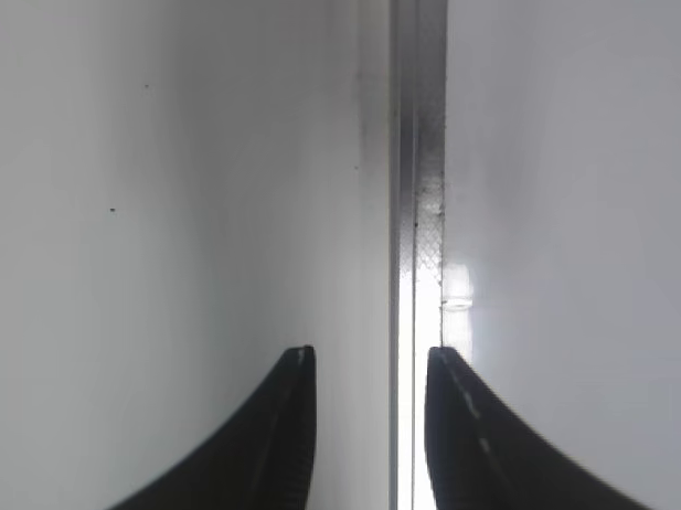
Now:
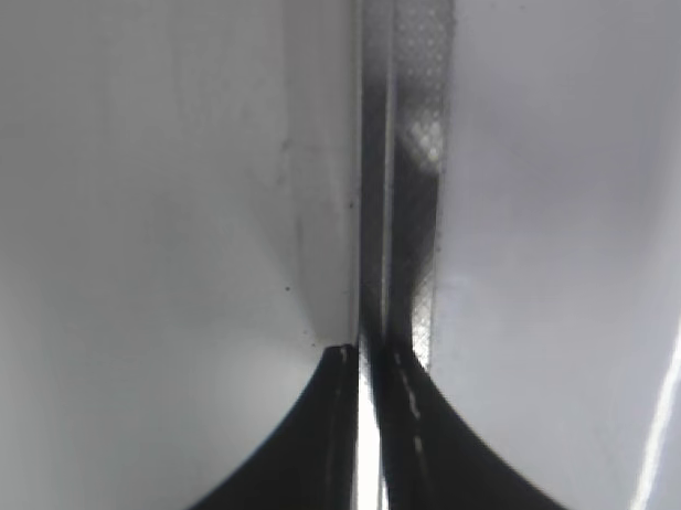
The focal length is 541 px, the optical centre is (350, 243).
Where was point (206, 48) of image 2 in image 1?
[327, 26]
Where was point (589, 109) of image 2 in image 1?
[519, 52]
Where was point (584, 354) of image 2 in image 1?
[533, 201]
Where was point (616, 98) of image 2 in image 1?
[532, 46]
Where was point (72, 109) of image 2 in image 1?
[261, 57]
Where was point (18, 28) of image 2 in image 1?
[242, 17]
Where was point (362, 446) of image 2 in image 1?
[402, 264]
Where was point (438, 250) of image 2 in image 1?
[443, 132]
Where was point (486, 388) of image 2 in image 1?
[475, 223]
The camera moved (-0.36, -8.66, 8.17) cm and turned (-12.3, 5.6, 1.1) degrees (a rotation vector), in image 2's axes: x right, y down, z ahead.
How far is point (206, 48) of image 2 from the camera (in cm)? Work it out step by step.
In image 1: (327, 26)
Lens distortion: small
With the camera's turn undone = (327, 26) rotated by (12.3, -5.6, -1.1) degrees = (261, -126)
Parallax in y = -126 - 48 = -174 px
Pixels from centre = -126 - 243 = -369 px
Depth = (focal length * move down - pixels from centre * move ahead) / parallax = (541 * (-8.66) - (-369) * 8.17) / (-174) = (-4685.06 - (-3014.73)) / (-174) = -1670.33 / (-174) = 9.6 cm
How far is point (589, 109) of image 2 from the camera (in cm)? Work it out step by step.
In image 1: (519, 52)
Lens distortion: small
With the camera's turn undone = (519, 52) rotated by (12.3, -5.6, -1.1) degrees = (472, -87)
Parallax in y = -87 - 109 = -196 px
Pixels from centre = -87 - 243 = -330 px
Depth = (focal length * move down - pixels from centre * move ahead) / parallax = (541 * (-8.66) - (-330) * 8.17) / (-196) = (-4685.06 - (-2696.1)) / (-196) = -1988.96 / (-196) = 10.1 cm
